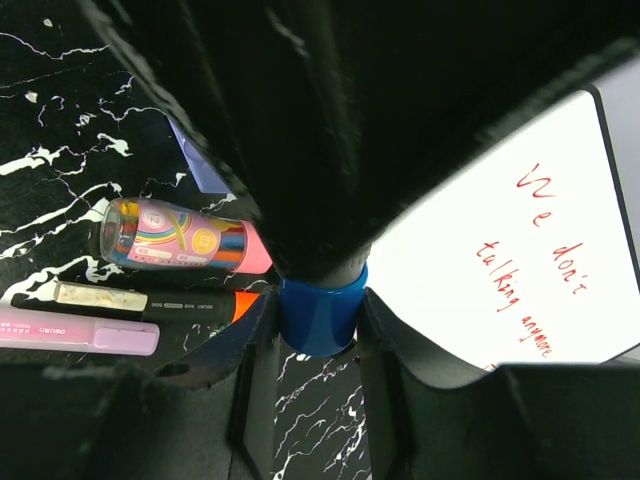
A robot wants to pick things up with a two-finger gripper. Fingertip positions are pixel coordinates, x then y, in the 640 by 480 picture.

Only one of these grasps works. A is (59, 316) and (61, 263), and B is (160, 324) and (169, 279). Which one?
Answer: A

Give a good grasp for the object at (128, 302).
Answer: [[93, 319], [105, 270]]

